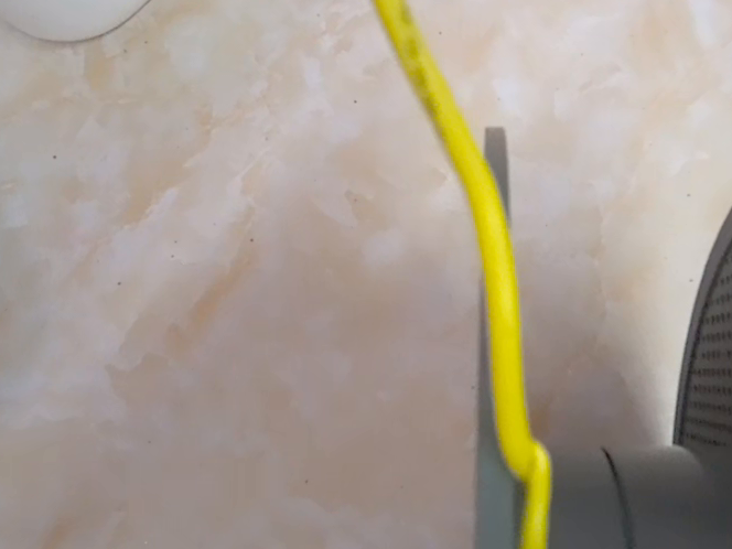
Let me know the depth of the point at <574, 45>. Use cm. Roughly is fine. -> Estimated at 29 cm.
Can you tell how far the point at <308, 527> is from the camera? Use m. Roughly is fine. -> 0.27 m.
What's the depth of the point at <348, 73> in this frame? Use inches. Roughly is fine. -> 12 in or so.
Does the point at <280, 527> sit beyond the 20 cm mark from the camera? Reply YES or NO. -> YES
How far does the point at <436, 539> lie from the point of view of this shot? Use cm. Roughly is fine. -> I'd say 26 cm.
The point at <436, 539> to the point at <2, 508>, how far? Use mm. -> approx 164 mm
